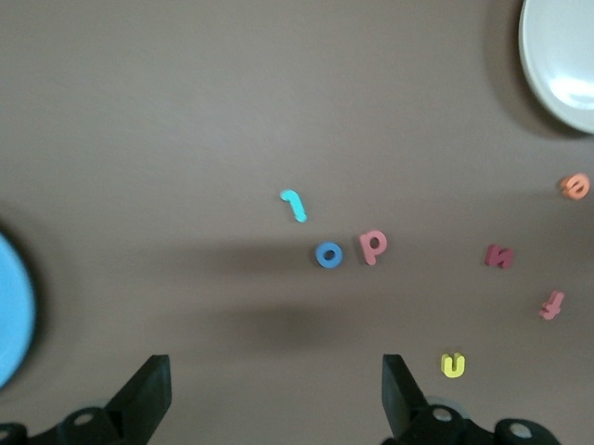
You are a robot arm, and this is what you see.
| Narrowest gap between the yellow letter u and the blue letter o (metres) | 0.16 |
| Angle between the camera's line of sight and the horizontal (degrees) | 81 |
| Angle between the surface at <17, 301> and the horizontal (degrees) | 29 |
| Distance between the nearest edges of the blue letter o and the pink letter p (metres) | 0.02 |
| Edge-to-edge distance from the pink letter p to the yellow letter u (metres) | 0.13 |
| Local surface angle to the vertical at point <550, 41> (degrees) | 85 |
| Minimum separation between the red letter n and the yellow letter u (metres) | 0.10 |
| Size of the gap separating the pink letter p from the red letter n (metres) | 0.11 |
